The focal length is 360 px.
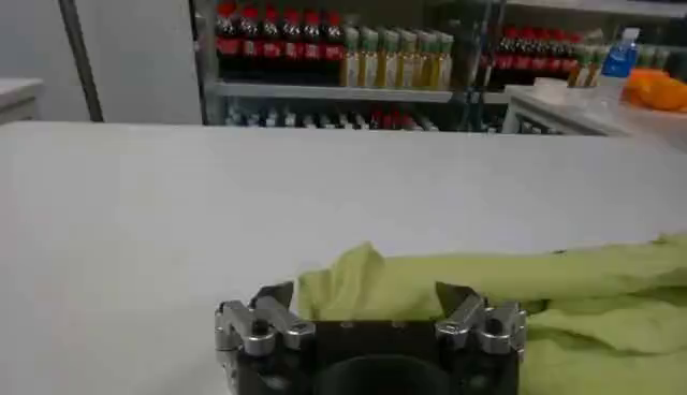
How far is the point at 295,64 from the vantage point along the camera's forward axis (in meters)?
1.253

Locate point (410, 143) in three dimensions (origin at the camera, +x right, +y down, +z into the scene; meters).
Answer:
(0.111, -0.099, 0.599)

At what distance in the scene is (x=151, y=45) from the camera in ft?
5.238

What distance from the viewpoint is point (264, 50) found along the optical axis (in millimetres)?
1196

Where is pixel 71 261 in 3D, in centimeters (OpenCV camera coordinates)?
(-22.3, 4.8, 28.7)

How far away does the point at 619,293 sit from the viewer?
0.286 m

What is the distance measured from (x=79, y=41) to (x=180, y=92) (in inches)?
17.46

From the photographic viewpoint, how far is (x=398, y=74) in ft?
4.324

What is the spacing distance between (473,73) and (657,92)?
52.7 cm

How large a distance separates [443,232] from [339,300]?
0.159 meters

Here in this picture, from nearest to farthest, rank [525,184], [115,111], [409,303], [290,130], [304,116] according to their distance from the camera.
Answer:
[409,303] < [525,184] < [290,130] < [304,116] < [115,111]

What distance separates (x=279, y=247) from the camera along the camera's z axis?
32.5 centimetres

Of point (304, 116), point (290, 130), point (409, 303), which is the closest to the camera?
point (409, 303)

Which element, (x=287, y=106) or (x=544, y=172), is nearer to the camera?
(x=544, y=172)

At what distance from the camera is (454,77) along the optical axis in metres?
1.345

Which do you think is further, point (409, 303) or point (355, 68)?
point (355, 68)

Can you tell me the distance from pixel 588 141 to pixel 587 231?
15.46 inches

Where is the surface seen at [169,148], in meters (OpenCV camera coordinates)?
(-0.254, -0.077, 0.510)

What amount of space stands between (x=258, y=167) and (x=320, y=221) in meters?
0.153

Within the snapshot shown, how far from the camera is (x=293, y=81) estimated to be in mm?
1265

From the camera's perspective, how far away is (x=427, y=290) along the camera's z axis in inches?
10.35

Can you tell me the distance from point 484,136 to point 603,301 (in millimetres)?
425

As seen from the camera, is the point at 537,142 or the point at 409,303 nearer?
the point at 409,303
